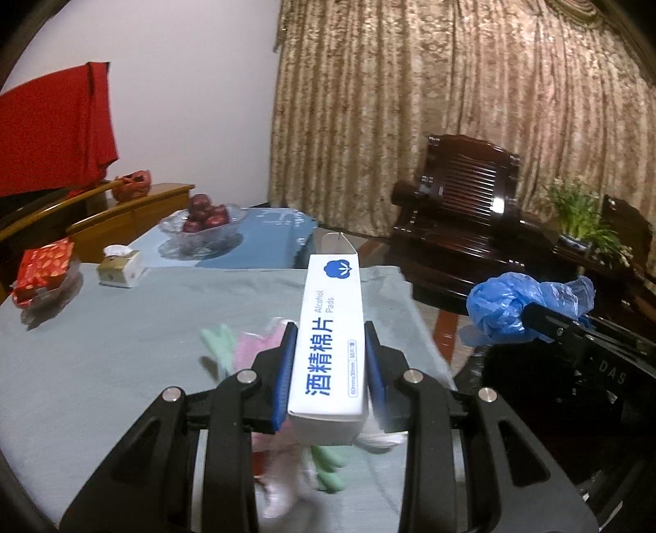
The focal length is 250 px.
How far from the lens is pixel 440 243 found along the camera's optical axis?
1.221 metres

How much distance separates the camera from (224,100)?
1634 millimetres

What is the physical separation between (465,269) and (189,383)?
1.263 m

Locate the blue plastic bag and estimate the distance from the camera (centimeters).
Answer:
(513, 304), 14.7 centimeters

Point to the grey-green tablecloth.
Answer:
(103, 349)

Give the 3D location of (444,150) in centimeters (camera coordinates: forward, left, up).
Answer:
(153.0, -81.4, 84.7)

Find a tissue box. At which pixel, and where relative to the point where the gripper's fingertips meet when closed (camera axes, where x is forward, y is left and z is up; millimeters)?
(121, 269), offset (288, 463, 35)

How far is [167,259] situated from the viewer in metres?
0.576

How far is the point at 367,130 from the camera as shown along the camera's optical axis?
1.908 meters

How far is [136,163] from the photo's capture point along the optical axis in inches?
46.88

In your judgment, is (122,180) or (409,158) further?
(409,158)

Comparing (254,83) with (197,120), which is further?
(254,83)

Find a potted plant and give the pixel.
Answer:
(582, 217)

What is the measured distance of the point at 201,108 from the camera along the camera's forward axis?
148.3cm

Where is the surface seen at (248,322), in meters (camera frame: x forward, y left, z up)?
(0.392, 0.134, -0.087)

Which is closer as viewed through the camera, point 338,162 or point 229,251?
point 229,251

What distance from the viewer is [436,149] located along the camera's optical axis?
1.541 metres

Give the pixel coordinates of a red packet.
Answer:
(41, 267)

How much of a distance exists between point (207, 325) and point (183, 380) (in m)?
0.117

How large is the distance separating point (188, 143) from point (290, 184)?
44.36 inches

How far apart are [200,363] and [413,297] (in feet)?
4.168

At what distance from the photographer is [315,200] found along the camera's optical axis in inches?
92.87
